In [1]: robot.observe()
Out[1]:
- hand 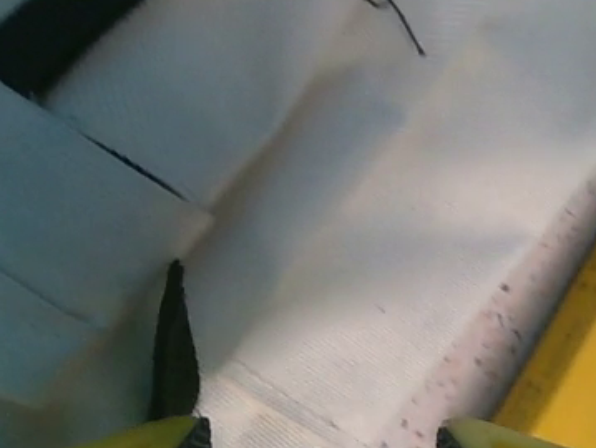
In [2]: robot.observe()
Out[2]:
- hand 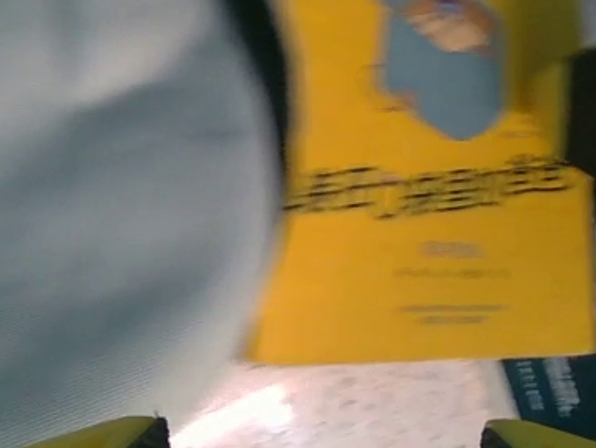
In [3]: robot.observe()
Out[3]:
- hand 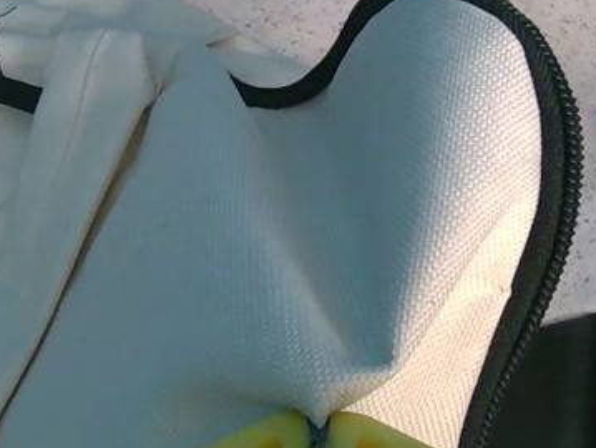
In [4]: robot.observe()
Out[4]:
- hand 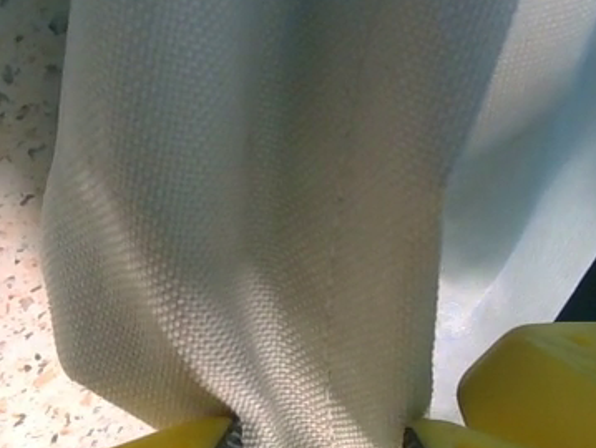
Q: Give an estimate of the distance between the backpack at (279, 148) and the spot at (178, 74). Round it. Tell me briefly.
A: Around 2 centimeters.
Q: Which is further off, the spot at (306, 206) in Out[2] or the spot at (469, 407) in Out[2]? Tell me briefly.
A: The spot at (469, 407) in Out[2] is further.
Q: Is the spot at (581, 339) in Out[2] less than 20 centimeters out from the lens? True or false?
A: false
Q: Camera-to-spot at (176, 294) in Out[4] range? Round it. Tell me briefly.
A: That's 9 centimeters.
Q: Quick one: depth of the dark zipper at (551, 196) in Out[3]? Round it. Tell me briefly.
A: About 11 centimeters.
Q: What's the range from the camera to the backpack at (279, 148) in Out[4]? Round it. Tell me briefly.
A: About 9 centimeters from the camera.
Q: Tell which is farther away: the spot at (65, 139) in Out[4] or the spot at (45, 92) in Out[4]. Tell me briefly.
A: That's the spot at (45, 92) in Out[4].
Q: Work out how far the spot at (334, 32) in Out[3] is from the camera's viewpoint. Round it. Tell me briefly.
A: Around 37 centimeters.
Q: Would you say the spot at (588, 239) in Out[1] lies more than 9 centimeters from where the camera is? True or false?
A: true
